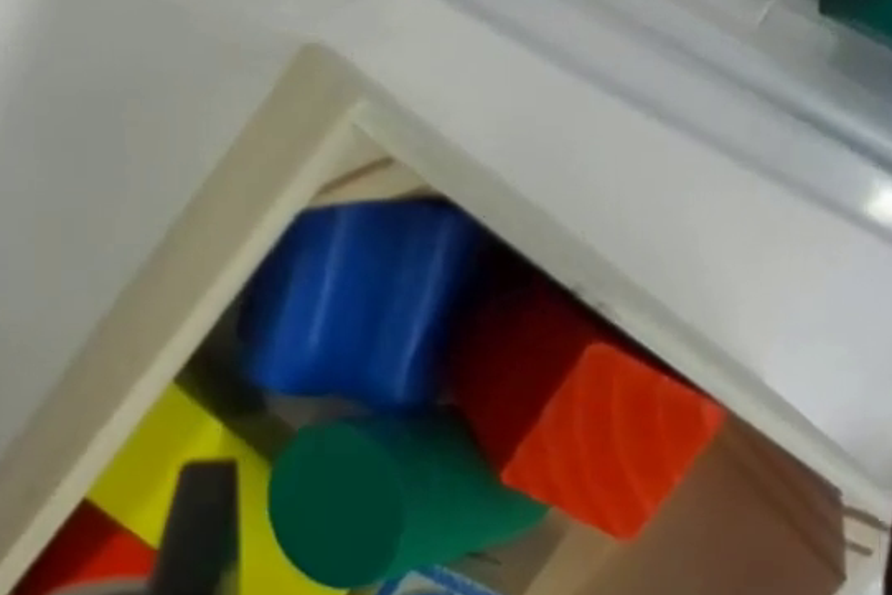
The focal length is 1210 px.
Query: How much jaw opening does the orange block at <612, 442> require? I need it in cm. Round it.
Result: 3 centimeters
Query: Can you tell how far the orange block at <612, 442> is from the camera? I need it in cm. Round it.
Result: 19 centimeters
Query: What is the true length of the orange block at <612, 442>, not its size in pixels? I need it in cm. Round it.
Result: 4 centimeters
